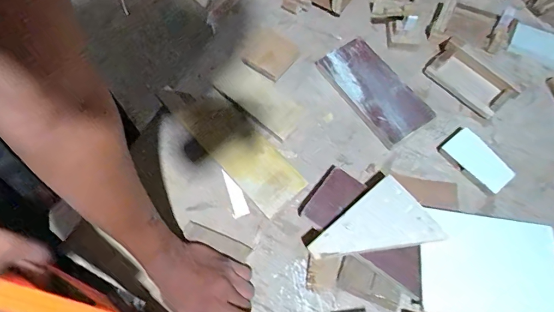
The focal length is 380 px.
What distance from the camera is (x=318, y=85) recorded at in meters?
0.638

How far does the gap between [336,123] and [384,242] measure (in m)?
0.217

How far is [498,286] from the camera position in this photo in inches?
20.16

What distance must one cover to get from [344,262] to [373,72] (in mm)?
314

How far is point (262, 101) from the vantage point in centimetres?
62.1

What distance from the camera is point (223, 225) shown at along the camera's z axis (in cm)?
55.3

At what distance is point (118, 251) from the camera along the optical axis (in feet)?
1.767

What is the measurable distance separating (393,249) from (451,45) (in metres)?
0.370

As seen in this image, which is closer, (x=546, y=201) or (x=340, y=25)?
(x=546, y=201)

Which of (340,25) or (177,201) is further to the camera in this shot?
(340,25)

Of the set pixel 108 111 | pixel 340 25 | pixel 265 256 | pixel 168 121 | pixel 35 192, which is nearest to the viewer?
pixel 108 111

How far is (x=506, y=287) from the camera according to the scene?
50.8 centimetres

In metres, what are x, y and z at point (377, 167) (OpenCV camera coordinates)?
(0.153, 0.017, 0.579)

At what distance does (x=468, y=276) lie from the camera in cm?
53.0

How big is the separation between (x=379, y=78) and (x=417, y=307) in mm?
350

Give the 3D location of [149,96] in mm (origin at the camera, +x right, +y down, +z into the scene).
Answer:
(-216, -100, 638)

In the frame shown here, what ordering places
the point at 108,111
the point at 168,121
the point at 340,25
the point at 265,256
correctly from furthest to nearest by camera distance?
the point at 340,25 > the point at 168,121 > the point at 265,256 > the point at 108,111

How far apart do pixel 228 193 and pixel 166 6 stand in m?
1.534

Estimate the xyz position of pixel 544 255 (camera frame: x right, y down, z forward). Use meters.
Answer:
(0.358, 0.133, 0.506)

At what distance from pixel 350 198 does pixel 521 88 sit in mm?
329

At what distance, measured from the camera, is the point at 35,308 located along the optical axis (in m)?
0.320

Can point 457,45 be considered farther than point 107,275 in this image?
Yes

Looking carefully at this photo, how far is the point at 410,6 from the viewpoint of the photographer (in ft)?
2.187
